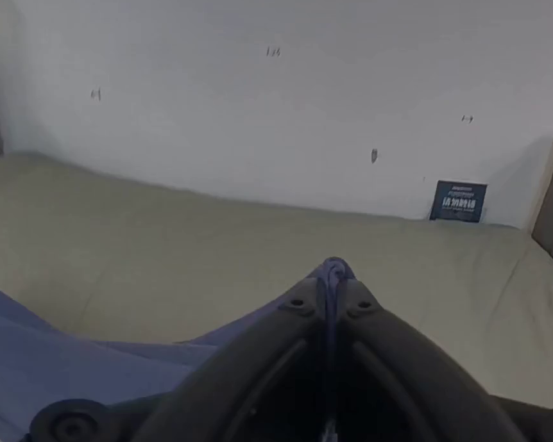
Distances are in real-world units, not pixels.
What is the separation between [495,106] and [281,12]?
2.303 ft

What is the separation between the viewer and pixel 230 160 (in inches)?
46.17

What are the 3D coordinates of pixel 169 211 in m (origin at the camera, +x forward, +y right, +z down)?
(1.084, -0.323, -0.020)

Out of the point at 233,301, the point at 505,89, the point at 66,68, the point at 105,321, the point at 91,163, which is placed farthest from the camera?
the point at 91,163

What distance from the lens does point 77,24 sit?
1.027 metres

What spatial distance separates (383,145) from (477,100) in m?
0.320

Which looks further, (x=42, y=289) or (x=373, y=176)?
(x=373, y=176)

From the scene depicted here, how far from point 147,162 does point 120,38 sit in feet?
1.425

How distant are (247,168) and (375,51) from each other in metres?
0.546

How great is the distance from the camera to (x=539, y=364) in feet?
1.919

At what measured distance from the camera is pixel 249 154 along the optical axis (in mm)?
1149

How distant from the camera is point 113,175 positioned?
1.291 meters

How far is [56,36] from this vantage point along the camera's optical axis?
1067mm

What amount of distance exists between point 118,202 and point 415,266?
2.907 feet

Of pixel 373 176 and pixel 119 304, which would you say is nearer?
pixel 119 304

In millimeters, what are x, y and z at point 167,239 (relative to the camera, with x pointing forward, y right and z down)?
(963, -289, 57)

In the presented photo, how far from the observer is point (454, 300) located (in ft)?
2.573

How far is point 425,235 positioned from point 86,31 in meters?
1.293

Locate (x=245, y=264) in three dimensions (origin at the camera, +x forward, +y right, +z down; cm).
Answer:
(90.5, -7.7, 10.8)

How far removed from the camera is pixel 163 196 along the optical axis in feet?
3.782

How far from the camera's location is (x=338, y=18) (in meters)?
0.877

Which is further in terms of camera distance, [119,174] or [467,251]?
[119,174]

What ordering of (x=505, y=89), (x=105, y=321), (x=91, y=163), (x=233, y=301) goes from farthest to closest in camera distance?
(x=91, y=163), (x=505, y=89), (x=233, y=301), (x=105, y=321)
